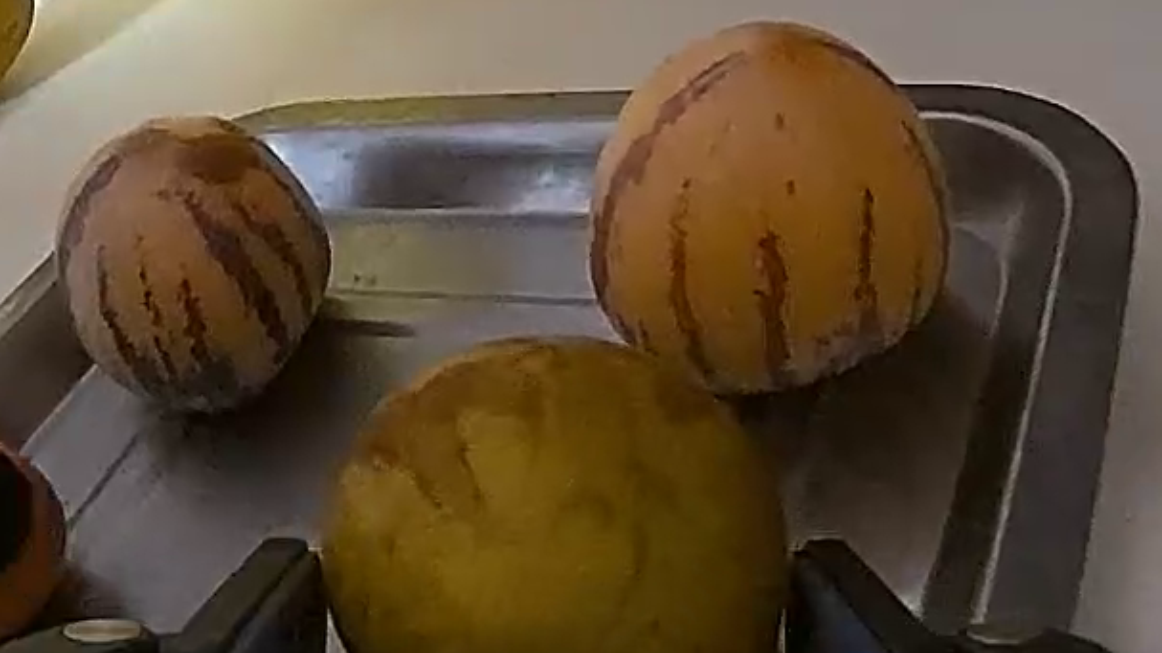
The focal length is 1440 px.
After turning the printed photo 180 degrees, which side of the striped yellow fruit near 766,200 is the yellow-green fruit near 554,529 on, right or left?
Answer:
right
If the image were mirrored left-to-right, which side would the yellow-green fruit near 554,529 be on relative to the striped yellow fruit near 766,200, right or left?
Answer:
right
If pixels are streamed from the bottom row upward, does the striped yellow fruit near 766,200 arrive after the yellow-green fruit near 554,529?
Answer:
yes
